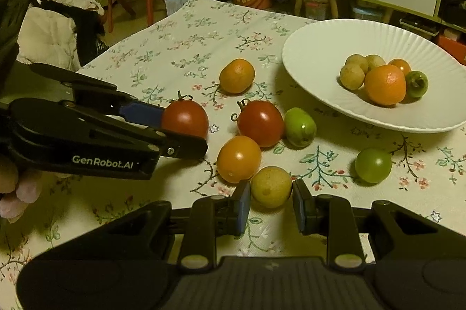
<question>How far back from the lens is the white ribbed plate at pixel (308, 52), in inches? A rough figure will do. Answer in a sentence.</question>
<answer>Seen from the camera, the white ribbed plate at pixel (308, 52) lies at a depth of 11 in.</answer>
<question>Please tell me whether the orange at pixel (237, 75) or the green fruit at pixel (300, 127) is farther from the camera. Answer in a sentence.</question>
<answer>Looking at the orange at pixel (237, 75) and the green fruit at pixel (300, 127), the one further back is the orange.</answer>
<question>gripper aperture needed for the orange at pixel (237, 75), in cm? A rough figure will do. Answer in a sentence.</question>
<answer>The real-world width of the orange at pixel (237, 75) is close to 4 cm.</answer>
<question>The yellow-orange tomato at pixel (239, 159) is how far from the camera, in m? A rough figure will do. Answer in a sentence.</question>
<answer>The range from the camera to the yellow-orange tomato at pixel (239, 159) is 0.18 m.</answer>
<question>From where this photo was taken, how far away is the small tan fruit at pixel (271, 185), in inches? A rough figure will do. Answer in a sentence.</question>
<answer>The camera sees the small tan fruit at pixel (271, 185) at a depth of 6 in.</answer>
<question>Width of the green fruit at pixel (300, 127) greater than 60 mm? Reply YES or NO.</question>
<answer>NO.</answer>
